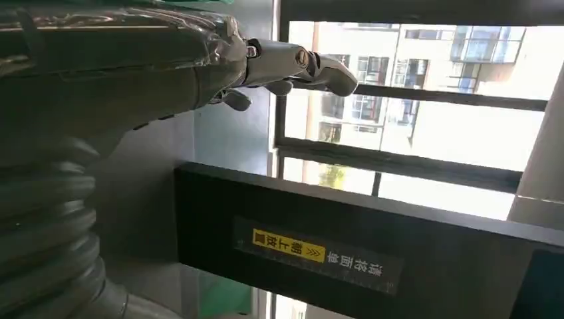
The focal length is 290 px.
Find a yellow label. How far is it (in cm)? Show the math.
Position in the image: (298, 248)
Edge pixels: (253, 236), (324, 255)
Apparent size = √((324 − 253)² + (255 − 236)²) = 73 px
Real size ≈ 8.7 cm
Depth = focal length × real size / apparent size = 290 × 8.7 / 73 = 34.6 cm
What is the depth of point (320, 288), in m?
0.324
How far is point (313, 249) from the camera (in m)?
0.319
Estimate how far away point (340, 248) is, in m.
0.307
